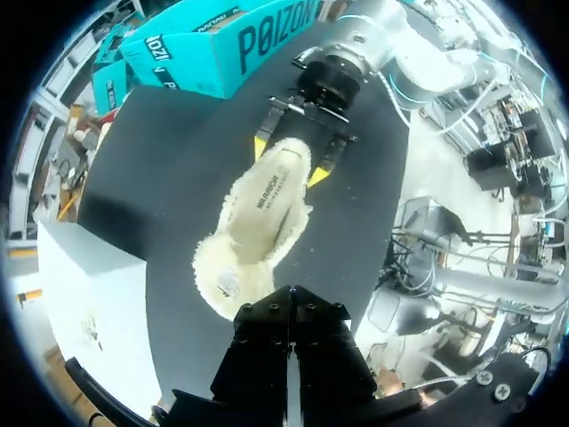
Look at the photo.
Q: Is it more than 600 mm from the camera to pixel (294, 277)?
A: No
Q: Check whether the distance from the camera to pixel (374, 362) is below 800 mm.
A: No
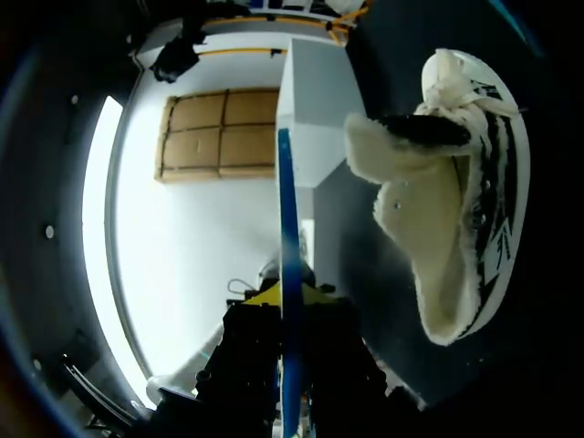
Q: Is it more than 60 mm from the camera to pixel (418, 246)?
A: Yes
Q: Check whether the distance from the camera to pixel (161, 107) is below 2700 mm.
A: Yes
